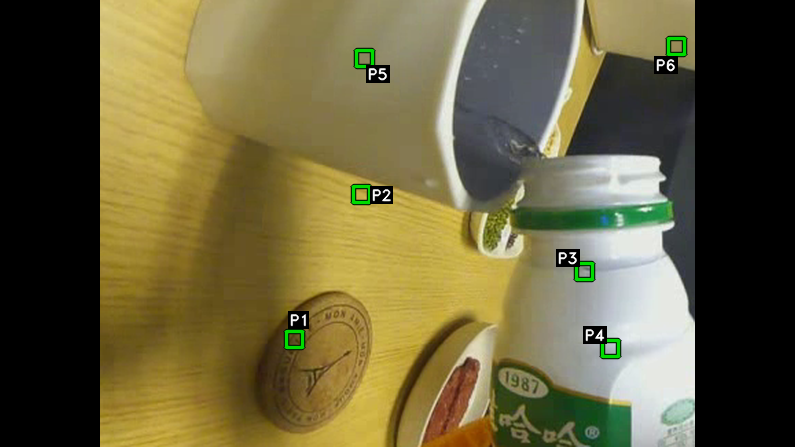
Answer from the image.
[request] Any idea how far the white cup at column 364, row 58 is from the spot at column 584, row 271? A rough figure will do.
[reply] 62mm
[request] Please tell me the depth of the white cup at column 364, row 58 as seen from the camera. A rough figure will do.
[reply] 71mm
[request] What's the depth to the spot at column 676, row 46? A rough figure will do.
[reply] 389mm
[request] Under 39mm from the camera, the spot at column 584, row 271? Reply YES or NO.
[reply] NO
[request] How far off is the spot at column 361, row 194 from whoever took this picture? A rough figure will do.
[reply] 259mm
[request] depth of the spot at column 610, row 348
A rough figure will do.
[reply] 78mm
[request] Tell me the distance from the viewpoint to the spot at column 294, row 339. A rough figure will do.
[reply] 219mm
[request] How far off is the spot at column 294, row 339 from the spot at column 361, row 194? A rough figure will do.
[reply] 97mm
